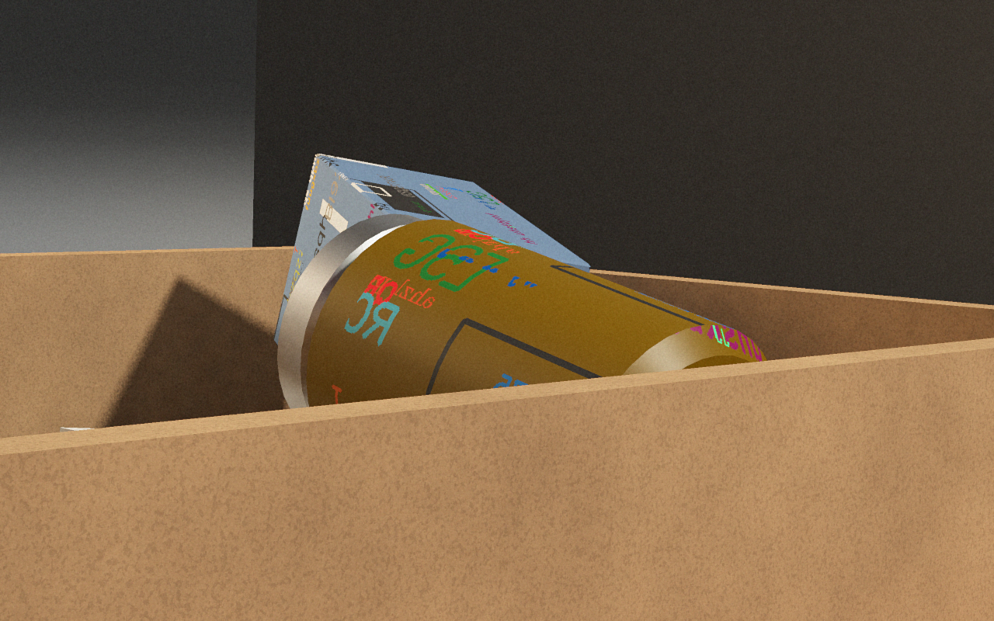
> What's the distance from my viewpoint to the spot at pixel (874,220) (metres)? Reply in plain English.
Maybe 4.452 meters.
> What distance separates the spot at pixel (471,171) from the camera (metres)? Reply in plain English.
About 5.385 meters from the camera.
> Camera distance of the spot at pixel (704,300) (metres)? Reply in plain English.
About 0.721 meters from the camera.
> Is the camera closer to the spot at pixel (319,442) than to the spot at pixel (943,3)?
Yes.
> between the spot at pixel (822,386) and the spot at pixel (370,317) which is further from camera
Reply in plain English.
My answer is the spot at pixel (370,317).
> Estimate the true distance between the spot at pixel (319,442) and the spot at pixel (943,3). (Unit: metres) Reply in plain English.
Best guess: 4.127 meters.
